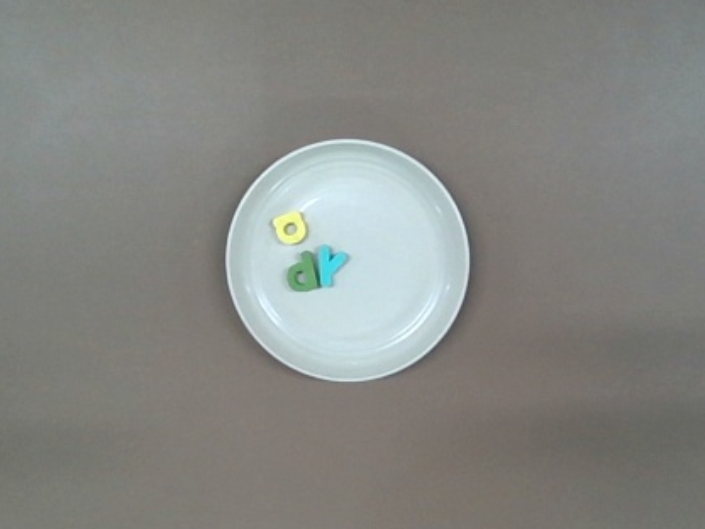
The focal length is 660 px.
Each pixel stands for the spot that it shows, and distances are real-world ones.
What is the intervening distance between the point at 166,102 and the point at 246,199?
0.105m

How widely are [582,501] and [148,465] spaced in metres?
0.400

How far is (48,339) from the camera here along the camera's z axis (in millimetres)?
575

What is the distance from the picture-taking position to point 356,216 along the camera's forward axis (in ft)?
1.816

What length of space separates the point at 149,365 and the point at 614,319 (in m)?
0.409

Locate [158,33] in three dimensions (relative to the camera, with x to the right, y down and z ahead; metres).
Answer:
(-0.155, -0.184, 0.544)

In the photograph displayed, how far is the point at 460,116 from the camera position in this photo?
1.795 ft

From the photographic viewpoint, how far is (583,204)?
0.553 meters

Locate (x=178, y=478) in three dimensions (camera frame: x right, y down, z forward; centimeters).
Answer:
(-15.9, 19.7, 58.8)

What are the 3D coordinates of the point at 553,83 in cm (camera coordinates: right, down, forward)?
(16.3, -14.6, 54.3)

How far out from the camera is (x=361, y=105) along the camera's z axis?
0.548 metres

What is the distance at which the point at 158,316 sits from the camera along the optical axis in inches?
22.49

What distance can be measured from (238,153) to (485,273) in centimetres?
23.1

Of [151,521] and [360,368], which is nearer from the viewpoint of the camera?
[360,368]

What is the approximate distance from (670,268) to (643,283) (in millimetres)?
26

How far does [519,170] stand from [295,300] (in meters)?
0.217

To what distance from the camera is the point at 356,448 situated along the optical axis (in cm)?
58.1

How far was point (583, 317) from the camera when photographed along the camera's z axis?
0.564 metres

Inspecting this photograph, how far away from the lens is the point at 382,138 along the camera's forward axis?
0.551 meters

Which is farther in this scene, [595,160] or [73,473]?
[73,473]

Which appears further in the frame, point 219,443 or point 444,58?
point 219,443
